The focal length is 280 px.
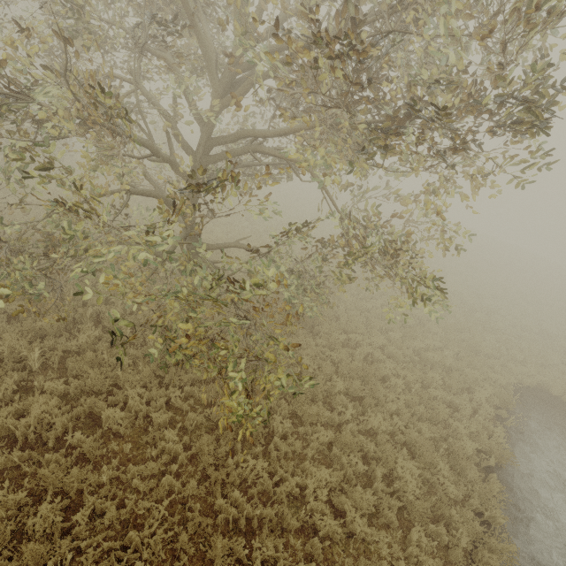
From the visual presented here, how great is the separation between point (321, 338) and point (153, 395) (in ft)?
19.3

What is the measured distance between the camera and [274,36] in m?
3.26

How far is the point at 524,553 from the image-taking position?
651 centimetres

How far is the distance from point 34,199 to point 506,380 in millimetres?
20743

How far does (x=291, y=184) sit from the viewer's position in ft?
102

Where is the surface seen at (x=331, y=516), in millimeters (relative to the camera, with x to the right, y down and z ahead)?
(953, 4627, 5598)

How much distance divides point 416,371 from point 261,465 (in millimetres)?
6421

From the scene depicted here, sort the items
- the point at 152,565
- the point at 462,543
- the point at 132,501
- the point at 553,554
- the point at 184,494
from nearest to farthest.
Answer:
the point at 152,565 → the point at 132,501 → the point at 184,494 → the point at 462,543 → the point at 553,554

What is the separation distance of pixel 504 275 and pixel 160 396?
29804mm

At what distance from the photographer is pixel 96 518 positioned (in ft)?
15.9

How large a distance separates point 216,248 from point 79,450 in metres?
5.26

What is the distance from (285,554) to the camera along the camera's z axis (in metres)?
5.05

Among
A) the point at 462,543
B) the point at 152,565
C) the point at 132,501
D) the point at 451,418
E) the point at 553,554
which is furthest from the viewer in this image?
the point at 451,418

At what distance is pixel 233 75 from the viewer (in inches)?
241

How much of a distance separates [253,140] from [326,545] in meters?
8.40

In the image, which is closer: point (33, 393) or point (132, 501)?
point (132, 501)

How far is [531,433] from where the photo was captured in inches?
389

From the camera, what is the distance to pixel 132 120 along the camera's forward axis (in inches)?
141

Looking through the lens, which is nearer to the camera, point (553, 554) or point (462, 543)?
point (462, 543)

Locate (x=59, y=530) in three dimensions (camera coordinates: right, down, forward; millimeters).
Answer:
(-3554, 3934, 4504)

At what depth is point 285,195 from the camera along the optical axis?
26625 millimetres

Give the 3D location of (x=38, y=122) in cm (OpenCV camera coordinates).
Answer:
(-407, -267, 471)

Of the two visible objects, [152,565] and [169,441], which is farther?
[169,441]
